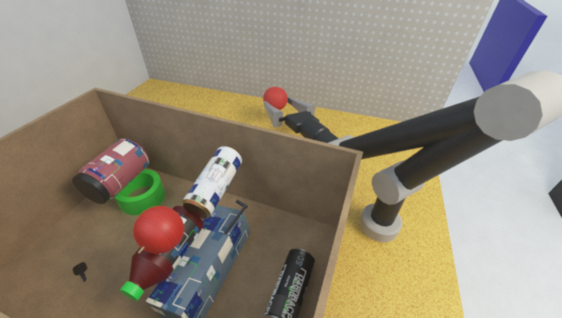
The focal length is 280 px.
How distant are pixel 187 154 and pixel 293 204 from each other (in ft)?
0.89

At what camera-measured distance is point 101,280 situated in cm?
52.0

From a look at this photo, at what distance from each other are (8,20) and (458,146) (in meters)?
0.98

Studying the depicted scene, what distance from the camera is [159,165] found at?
0.72 metres

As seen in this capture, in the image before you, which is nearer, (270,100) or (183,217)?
(183,217)

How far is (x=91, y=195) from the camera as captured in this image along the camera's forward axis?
57.3cm

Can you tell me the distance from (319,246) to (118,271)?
1.301ft

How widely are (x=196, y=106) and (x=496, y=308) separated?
145.2 cm

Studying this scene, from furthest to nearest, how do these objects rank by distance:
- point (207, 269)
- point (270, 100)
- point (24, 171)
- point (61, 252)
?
point (270, 100) → point (61, 252) → point (24, 171) → point (207, 269)

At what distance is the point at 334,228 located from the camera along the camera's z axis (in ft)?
2.02

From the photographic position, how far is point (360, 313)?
48.9 centimetres

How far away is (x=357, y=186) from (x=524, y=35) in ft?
7.75

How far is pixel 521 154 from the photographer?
6.252 feet

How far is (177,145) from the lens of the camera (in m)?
0.64

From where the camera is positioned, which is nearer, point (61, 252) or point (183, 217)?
point (183, 217)

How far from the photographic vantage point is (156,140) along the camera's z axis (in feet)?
2.15

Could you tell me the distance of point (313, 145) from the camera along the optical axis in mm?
496

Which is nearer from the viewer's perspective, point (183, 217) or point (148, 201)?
point (183, 217)

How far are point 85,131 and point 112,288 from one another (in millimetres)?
346

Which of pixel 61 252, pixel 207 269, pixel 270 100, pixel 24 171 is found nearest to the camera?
pixel 207 269

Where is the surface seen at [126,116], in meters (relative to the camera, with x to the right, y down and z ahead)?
(-0.356, -0.098, 0.639)

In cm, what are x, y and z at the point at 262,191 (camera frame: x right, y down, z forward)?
(-4.3, 7.5, 63.4)

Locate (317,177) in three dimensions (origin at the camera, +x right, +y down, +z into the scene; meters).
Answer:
(0.072, 0.037, 0.543)
